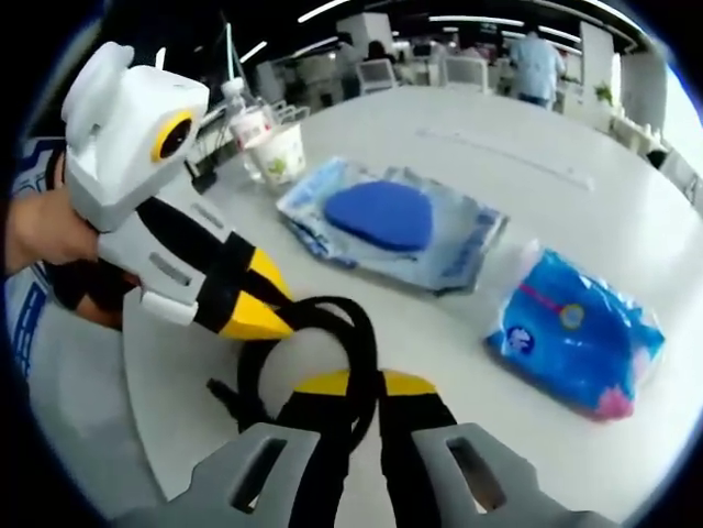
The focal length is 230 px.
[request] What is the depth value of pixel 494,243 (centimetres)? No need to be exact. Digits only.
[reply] 15
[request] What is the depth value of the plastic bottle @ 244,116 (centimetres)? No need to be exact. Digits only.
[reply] 24
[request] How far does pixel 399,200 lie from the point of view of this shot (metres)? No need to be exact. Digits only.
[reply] 0.20
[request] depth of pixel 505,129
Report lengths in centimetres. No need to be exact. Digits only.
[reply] 33
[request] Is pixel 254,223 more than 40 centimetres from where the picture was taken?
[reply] No.
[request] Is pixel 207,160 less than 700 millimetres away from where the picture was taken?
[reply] No.
